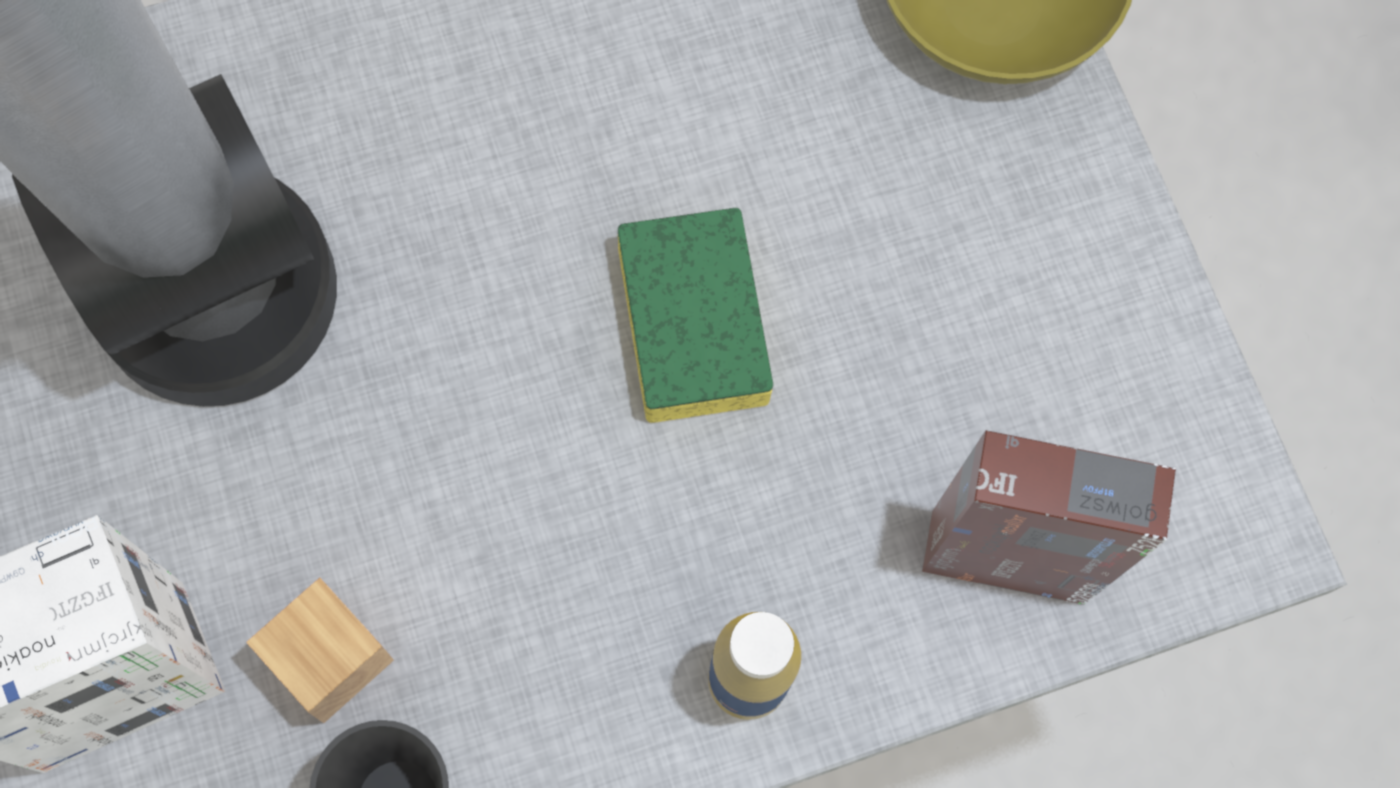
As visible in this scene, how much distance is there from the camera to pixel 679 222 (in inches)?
40.96

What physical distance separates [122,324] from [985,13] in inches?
21.29

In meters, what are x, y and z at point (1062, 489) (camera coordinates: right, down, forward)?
(0.170, 0.045, 0.861)

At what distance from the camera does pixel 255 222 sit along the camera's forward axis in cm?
90.8

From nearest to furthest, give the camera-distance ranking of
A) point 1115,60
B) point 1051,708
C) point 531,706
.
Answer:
point 531,706
point 1051,708
point 1115,60

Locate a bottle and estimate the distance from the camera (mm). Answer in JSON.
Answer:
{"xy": [753, 665], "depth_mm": 881}

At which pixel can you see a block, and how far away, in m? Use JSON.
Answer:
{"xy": [320, 651], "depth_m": 0.949}

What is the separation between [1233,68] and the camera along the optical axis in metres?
2.051

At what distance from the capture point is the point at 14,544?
1.011 metres

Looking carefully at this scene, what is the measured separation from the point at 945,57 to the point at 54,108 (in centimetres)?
56.9

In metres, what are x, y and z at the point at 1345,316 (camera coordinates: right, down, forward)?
(0.691, -0.083, 1.970)

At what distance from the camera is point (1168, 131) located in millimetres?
2026

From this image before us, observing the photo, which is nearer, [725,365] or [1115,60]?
[725,365]

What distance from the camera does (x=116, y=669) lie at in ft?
2.793

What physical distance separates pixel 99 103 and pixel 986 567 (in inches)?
20.87

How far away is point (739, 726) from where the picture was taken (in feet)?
3.260

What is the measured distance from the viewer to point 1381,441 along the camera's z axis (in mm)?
1930

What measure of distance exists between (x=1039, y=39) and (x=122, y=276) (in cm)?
55.6
